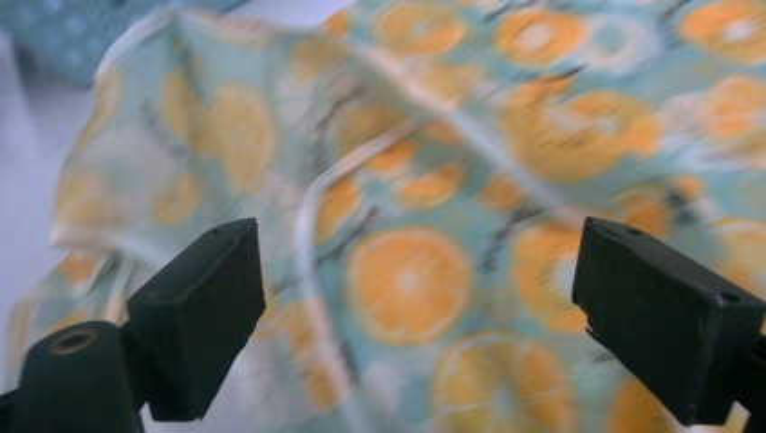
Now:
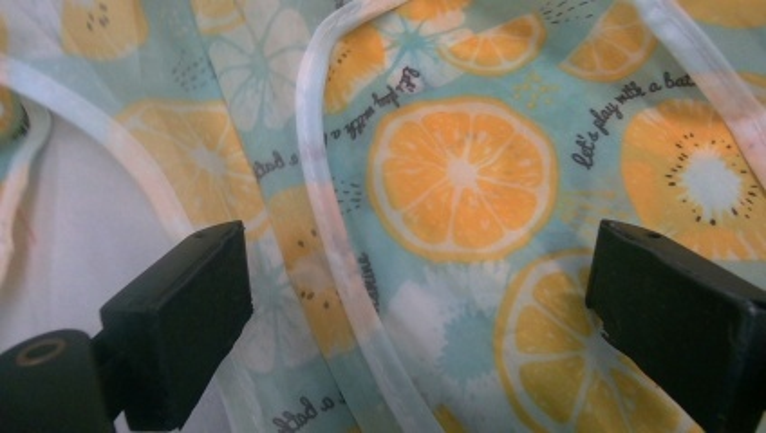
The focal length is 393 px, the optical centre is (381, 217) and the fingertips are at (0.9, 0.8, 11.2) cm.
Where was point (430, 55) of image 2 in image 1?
[386, 196]
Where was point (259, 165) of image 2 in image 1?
[274, 285]
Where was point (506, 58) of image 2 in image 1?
[438, 195]
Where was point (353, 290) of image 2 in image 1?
[337, 368]
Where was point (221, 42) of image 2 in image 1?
[247, 199]
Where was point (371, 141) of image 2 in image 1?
[347, 263]
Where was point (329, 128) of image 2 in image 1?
[319, 256]
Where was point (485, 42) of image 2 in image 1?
[424, 184]
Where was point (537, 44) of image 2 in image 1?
[458, 183]
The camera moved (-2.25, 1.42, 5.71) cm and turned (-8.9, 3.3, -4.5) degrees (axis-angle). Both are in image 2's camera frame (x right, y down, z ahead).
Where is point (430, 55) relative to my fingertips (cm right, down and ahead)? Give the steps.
Match in image 1: (386, 196)
Lens distortion: small
With the camera's turn undone = (386, 196) rotated by (8.9, -3.3, 4.5) degrees = (367, 133)
Shift in y = 133 - 55 = 78 px
Pixels from centre = 133 - 217 = -84 px
Depth = (focal length * move down - pixels from centre * move ahead) / shift = (393 * 1.42 - (-84) * 5.71) / 78 = (558.06 - (-479.64)) / 78 = 1037.7 / 78 = 13.3 cm
Right of the camera = (x - centre x) * depth / focal length = (430 - 381) * 13.3 / 393 = 1.7 cm
Down from the camera = (y - centre y) * depth / focal length = (55 - 217) * 13.3 / 393 = -5.5 cm
From the fingertips = (right, down, depth) - fingertips = (1.7, -5.5, 13.3) - (0.9, 0.8, 11.2) = (0.8, -6.3, 2.1) cm
Between the fingers? no
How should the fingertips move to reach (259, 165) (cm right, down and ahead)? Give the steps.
Match in image 1: (274, 285)
Lens distortion: small
With the camera's turn undone = (274, 285) rotated by (8.9, -3.3, 4.5) degrees = (248, 214)
Shift in y = 214 - 165 = 49 px
Pixels from centre = 214 - 217 = -3 px
Depth = (focal length * move down - pixels from centre * move ahead) / shift = (393 * 1.42 - (-3) * 5.71) / 49 = (558.06 - (-17.13)) / 49 = 575.19 / 49 = 11.7 cm
Right of the camera = (x - centre x) * depth / focal length = (259 - 381) * 11.7 / 393 = -3.6 cm
Down from the camera = (y - centre y) * depth / focal length = (165 - 217) * 11.7 / 393 = -1.5 cm
From the fingertips = (right, down, depth) - fingertips = (-3.6, -1.5, 11.7) - (0.9, 0.8, 11.2) = (-4.5, -2.3, 0.5) cm
Between the fingers? no
